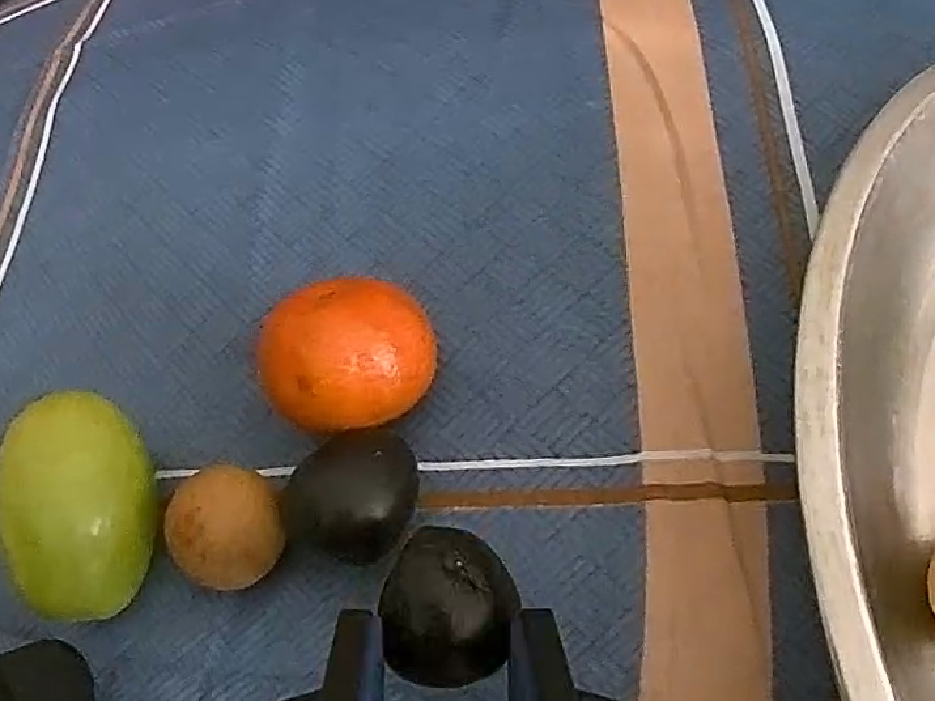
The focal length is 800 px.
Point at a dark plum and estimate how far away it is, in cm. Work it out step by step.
Pixel: (446, 603)
Edges: (429, 687), (466, 533)
Size in pixels = sqrt((466 - 429)**2 + (687 - 533)**2) = 158 px
True size ~ 2.6 cm
Distance from the camera = focal length * true size / size in pixels = 800 * 2.6 / 158 = 13.2 cm
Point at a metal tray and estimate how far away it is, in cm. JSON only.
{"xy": [832, 366], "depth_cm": 12.5}
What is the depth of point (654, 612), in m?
0.147
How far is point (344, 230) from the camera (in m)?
0.198
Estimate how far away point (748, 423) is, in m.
0.156
